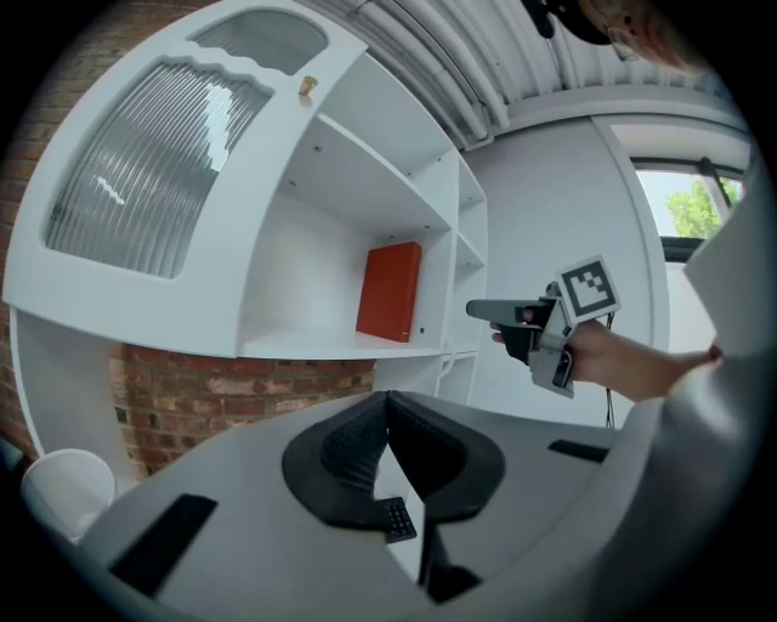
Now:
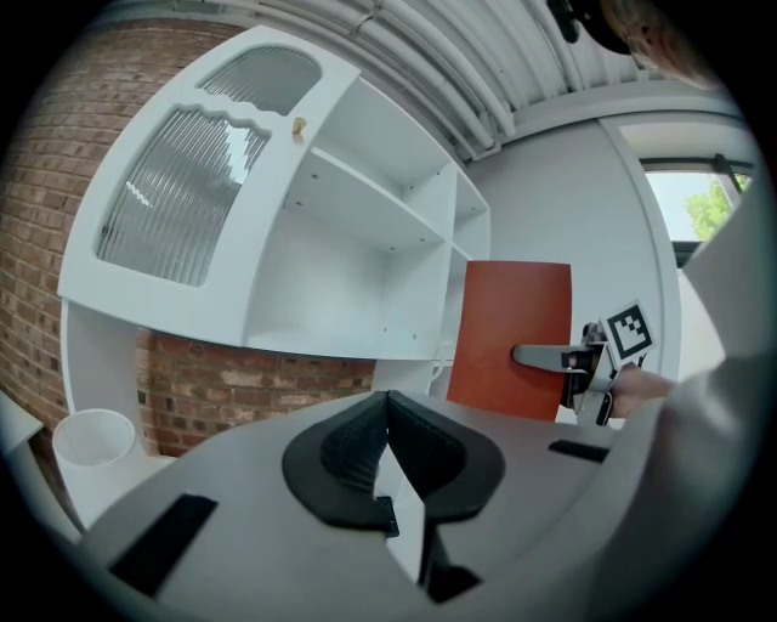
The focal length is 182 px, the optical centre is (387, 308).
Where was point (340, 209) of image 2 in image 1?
[341, 190]
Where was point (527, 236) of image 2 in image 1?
[520, 227]
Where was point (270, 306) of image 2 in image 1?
[259, 302]
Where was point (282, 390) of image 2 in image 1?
[277, 396]
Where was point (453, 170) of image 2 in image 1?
[455, 157]
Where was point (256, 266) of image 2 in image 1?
[252, 248]
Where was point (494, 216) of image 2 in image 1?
[489, 208]
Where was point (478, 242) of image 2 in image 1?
[478, 232]
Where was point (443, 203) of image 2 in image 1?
[447, 190]
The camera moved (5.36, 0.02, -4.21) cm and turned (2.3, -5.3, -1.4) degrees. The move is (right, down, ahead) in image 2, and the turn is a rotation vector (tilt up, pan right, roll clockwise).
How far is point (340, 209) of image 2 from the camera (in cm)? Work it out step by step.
Match in image 1: (341, 190)
Lens distortion: too large to triangulate
Depth by eye ≈ 40.8 cm
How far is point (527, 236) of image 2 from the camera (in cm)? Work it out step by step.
Match in image 1: (520, 227)
Lens distortion: too large to triangulate
Depth by eye ≈ 80.7 cm
